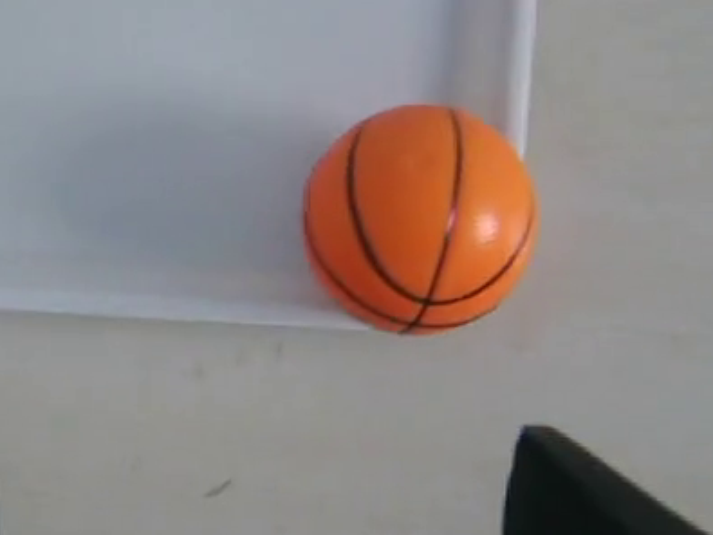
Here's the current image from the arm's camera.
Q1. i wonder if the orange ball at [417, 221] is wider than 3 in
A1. No

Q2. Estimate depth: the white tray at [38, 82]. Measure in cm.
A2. About 28.9 cm from the camera.

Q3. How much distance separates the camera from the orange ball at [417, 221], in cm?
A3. 20.8 cm from the camera.

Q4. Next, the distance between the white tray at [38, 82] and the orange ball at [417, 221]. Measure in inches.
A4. Looks like 5.6 in.

